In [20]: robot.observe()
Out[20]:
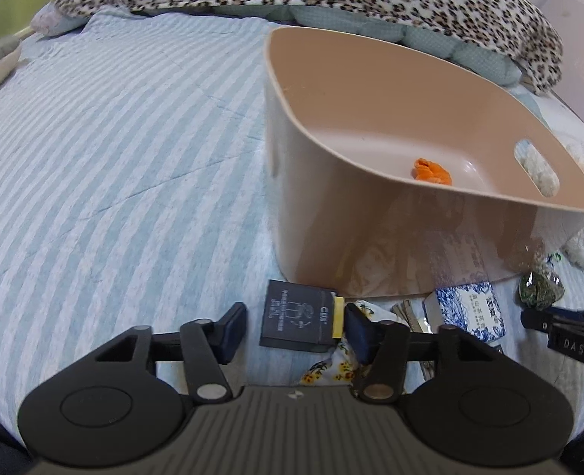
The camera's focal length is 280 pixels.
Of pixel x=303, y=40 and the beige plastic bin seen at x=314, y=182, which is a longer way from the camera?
pixel x=303, y=40
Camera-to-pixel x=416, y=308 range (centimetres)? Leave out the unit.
18.6
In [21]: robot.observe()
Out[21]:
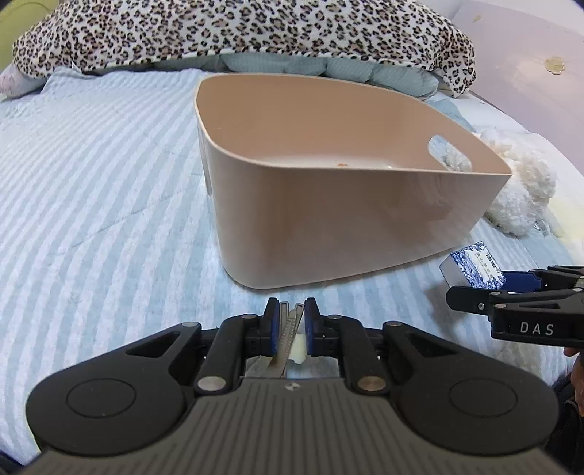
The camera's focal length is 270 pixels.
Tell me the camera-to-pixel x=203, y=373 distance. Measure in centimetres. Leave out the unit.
6.3
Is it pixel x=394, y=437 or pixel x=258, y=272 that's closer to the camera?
pixel x=394, y=437
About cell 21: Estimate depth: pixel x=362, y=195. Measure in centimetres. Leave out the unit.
14.2
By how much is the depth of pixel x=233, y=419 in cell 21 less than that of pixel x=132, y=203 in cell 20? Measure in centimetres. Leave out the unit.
14.7
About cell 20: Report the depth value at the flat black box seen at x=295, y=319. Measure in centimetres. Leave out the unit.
13.4
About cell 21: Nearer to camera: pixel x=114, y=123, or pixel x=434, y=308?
pixel x=434, y=308
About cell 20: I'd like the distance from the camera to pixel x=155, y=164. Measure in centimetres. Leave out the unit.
22.1
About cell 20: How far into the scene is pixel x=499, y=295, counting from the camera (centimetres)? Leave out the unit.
20.5
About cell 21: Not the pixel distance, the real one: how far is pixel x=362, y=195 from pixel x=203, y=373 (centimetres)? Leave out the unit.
11.6
